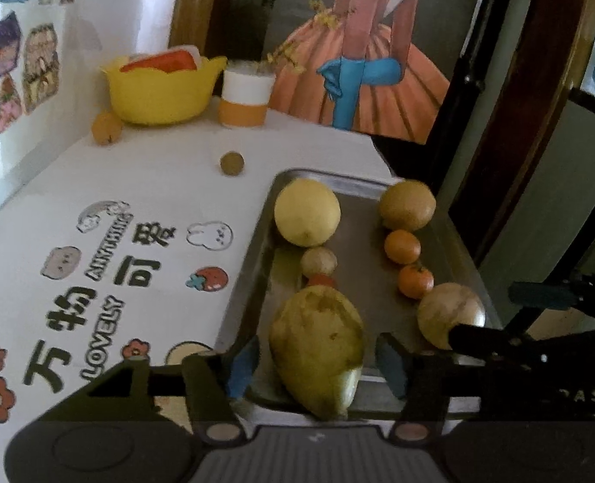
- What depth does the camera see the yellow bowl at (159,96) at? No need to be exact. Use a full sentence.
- The yellow bowl at (159,96) is at a depth of 0.39 m.
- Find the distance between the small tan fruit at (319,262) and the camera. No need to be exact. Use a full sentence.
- The range from the camera to the small tan fruit at (319,262) is 0.24 m.
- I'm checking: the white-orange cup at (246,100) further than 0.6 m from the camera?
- no
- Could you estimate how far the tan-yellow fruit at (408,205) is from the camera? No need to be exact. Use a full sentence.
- The range from the camera to the tan-yellow fruit at (408,205) is 0.30 m.
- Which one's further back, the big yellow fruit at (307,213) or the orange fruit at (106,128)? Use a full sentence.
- Seen from the camera, of the big yellow fruit at (307,213) and the orange fruit at (106,128) the further one is the orange fruit.
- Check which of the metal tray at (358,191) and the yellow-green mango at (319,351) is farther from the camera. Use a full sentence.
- Comparing how far the metal tray at (358,191) and the yellow-green mango at (319,351) are from the camera, the farther is the metal tray.
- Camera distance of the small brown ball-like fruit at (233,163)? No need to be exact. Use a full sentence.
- Relative to the camera, the small brown ball-like fruit at (233,163) sits at a depth of 0.36 m.
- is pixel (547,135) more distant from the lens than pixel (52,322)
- yes
